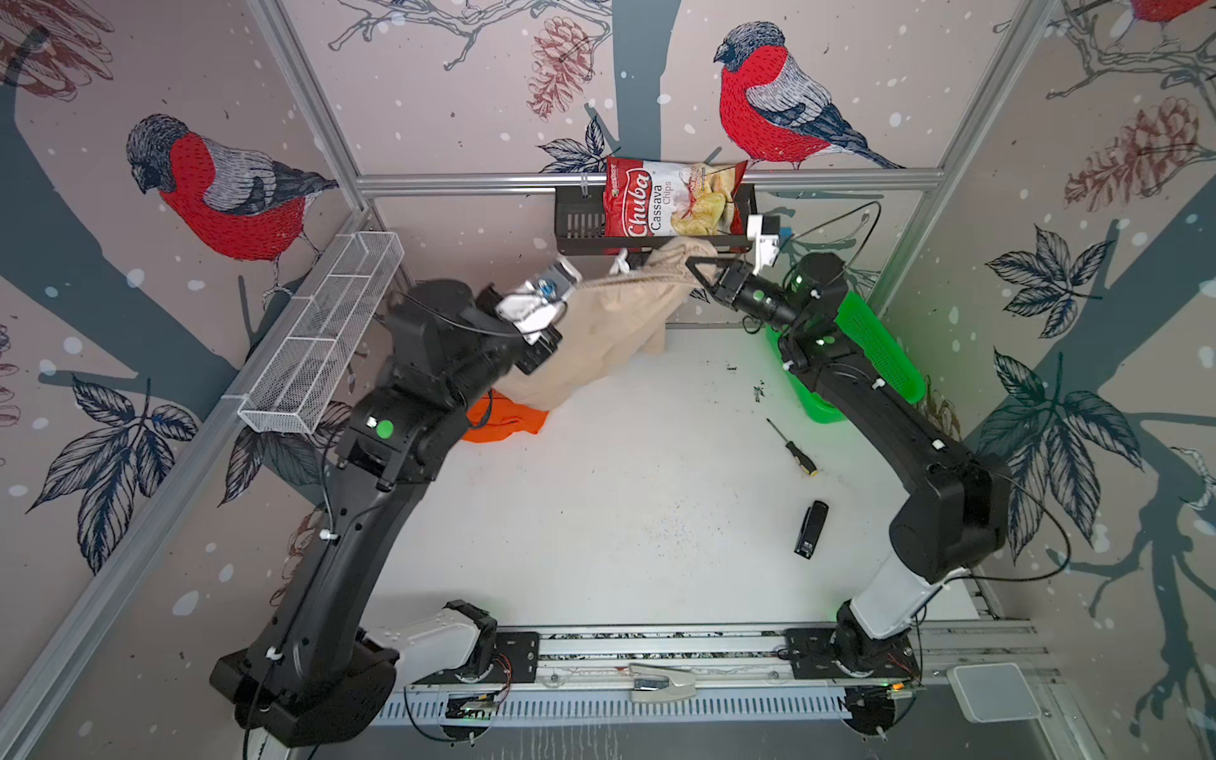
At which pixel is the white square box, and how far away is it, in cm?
(985, 698), 69.4 cm
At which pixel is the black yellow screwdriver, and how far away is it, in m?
(805, 464), 0.959 m
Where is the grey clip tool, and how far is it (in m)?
(652, 683), 0.706 m
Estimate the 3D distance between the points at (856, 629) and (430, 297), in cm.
71.0
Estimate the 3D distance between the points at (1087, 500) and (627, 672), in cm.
73.6
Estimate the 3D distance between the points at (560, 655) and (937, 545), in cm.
59.5
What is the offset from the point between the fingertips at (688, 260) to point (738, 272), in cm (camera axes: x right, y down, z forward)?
6.0, 3.3, -7.1
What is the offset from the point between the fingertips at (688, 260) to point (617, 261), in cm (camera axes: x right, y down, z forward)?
-11.2, 1.7, -6.6
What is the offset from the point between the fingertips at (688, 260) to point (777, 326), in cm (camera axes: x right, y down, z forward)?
12.0, 10.9, -5.7
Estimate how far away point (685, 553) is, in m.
0.86
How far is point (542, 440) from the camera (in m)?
1.01
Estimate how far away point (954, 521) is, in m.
0.46
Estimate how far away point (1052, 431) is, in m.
0.73
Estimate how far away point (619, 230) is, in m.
0.91
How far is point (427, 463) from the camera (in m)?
0.39
